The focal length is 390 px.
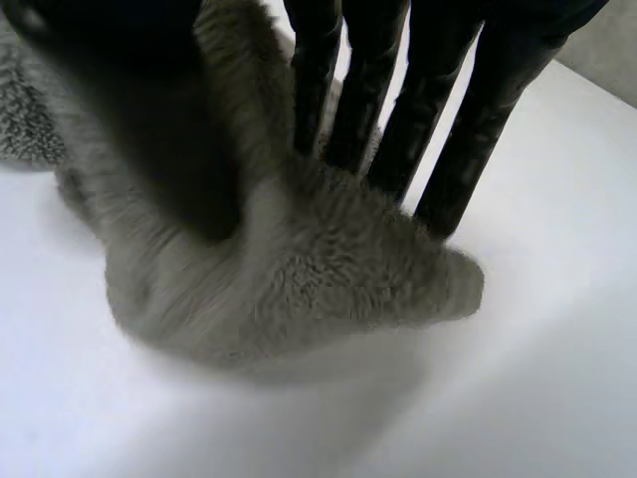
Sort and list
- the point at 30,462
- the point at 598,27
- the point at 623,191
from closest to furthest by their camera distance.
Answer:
1. the point at 30,462
2. the point at 623,191
3. the point at 598,27

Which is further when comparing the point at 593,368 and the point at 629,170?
the point at 629,170

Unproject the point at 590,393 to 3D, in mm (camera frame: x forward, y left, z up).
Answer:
(189, -134, -77)

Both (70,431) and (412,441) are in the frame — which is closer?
(70,431)

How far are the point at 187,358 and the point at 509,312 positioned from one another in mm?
166

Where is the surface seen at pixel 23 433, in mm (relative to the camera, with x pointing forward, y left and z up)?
(123, 92, -63)

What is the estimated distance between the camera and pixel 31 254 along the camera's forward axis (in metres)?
0.162

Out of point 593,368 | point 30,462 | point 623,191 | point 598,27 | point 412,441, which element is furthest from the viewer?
point 598,27

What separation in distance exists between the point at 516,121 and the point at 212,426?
1.255 ft

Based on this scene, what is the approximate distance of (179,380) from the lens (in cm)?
14.4

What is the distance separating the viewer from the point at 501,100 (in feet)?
0.344

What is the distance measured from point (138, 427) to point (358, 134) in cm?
12.5

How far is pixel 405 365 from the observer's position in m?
0.174

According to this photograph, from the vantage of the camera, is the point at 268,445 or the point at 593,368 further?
the point at 593,368

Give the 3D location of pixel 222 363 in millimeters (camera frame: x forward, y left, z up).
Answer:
(152, 36, -50)

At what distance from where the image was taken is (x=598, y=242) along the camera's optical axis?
28.3 centimetres

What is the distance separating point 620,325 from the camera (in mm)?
227

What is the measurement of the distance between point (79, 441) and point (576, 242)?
1.012 feet

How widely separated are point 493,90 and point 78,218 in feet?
0.577

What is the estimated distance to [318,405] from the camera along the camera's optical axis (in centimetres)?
15.2

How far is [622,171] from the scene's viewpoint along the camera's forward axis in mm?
370

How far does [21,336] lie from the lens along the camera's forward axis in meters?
0.141

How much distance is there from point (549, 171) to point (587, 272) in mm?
115
